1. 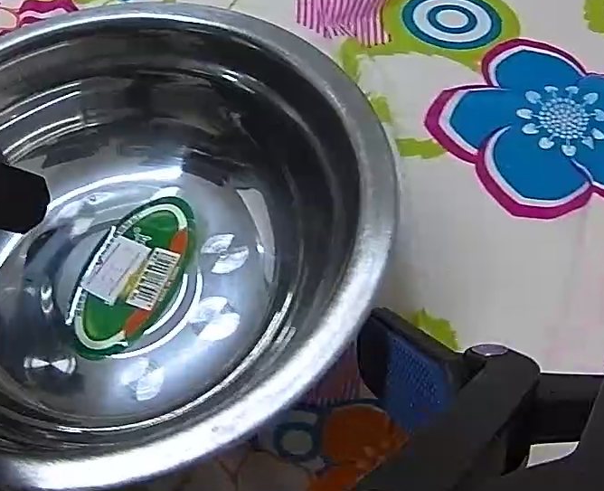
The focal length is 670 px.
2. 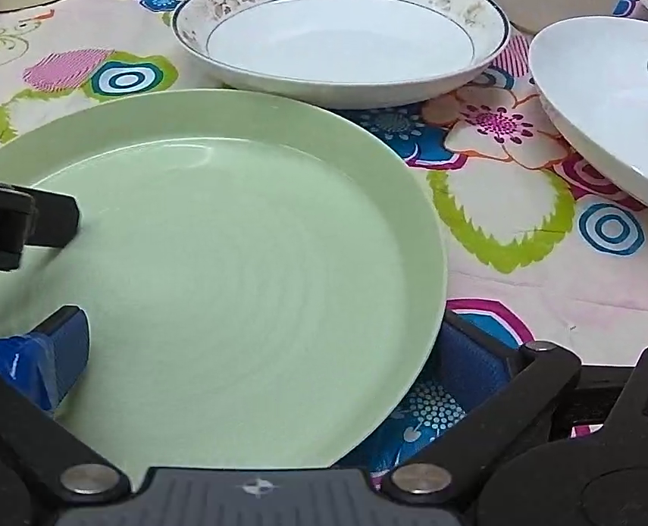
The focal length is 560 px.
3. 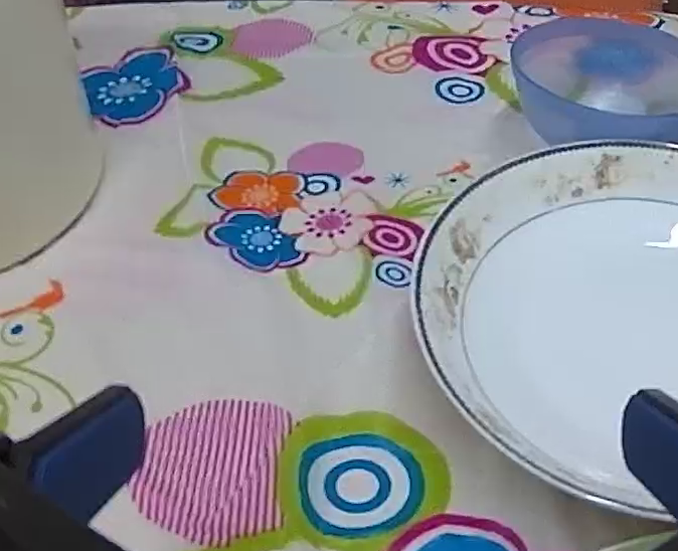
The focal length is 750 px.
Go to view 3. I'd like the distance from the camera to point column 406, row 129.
Estimated at 0.369 m.

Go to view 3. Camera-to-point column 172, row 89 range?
It's about 0.410 m away.

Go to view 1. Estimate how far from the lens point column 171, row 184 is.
It's 0.168 m away.

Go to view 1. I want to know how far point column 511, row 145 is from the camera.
Estimated at 0.217 m.

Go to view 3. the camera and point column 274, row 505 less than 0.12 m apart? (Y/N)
N

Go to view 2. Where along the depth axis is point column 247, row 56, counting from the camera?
Estimated at 0.297 m.

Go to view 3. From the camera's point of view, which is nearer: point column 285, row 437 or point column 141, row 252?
Point column 285, row 437 is the nearer one.

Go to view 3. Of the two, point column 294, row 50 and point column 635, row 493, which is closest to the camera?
The nearer one is point column 635, row 493.

